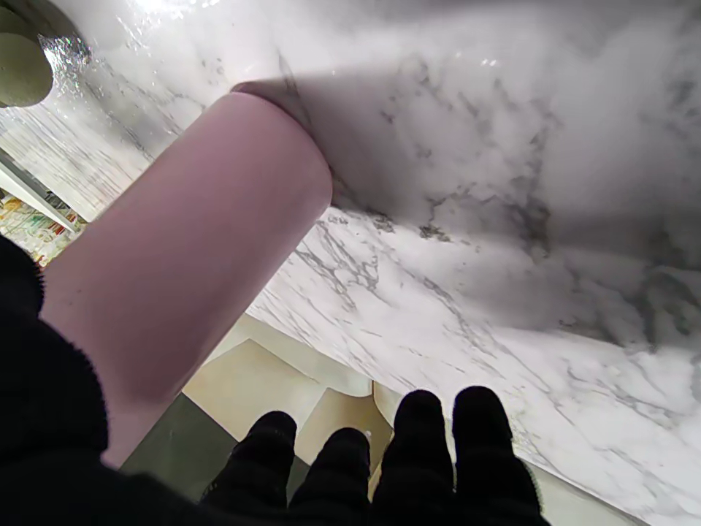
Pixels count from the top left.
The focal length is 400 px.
How distant is point column 502, row 224 from point column 376, row 324?
Options: 19mm | 168mm | 39mm | 81mm
168mm
Which would the camera see as farther away: point column 139, row 457 or point column 331, row 38?
Options: point column 331, row 38 | point column 139, row 457
point column 139, row 457
Which sits in front relative to the camera, point column 376, row 324 or point column 502, row 224?
Options: point column 376, row 324 | point column 502, row 224
point column 502, row 224
Does point column 367, row 276 fall at a range of less than 350mm from the camera?
Options: Yes | No
Yes
Along the viewing direction, how far away is point column 653, row 97?
Options: 86mm | 164mm | 45mm | 314mm
86mm
At what distance from the camera does point column 251, row 218 appear?
Options: 137mm | 93mm
137mm
